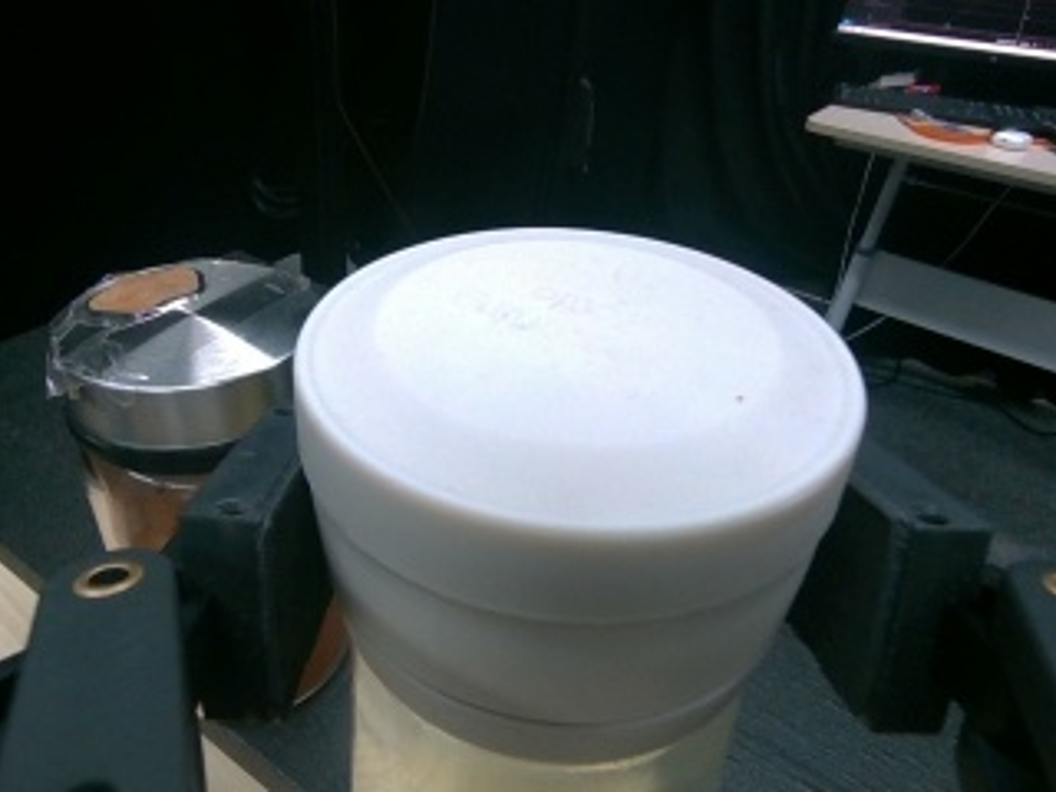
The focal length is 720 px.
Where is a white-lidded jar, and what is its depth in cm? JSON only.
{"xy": [582, 404], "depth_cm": 6.6}
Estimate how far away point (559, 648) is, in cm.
6.3
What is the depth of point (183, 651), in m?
0.059
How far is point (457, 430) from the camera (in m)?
0.063
